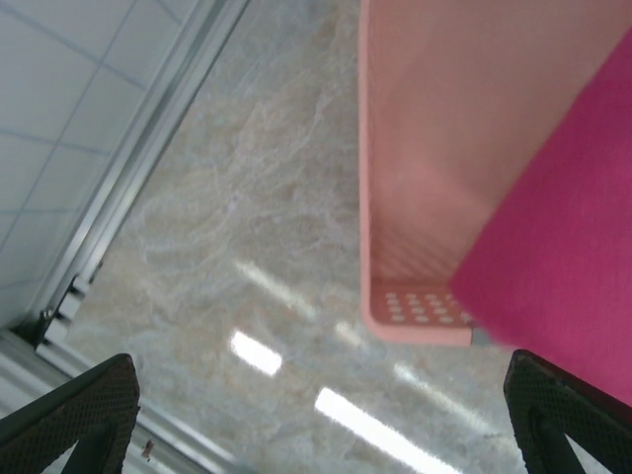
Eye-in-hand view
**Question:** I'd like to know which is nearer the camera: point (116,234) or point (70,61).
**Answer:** Point (70,61).

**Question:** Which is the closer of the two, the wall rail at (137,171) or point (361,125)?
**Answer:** Point (361,125).

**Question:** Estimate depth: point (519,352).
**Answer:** 90 millimetres.

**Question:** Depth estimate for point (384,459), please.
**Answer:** 325 millimetres.

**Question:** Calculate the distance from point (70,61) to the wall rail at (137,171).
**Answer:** 95 millimetres.

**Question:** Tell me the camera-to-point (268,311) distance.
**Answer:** 324 millimetres.

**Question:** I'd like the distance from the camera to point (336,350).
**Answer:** 321 millimetres.

